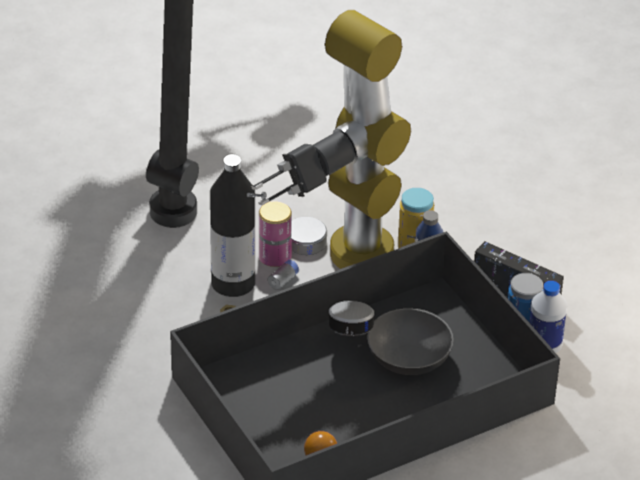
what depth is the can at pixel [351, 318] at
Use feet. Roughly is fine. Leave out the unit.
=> 14
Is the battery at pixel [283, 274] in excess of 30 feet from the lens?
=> no
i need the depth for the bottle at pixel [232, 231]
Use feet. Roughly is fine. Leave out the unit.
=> 14
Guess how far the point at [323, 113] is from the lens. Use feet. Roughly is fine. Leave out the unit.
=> 16
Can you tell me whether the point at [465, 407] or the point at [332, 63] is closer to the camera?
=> point at [465, 407]
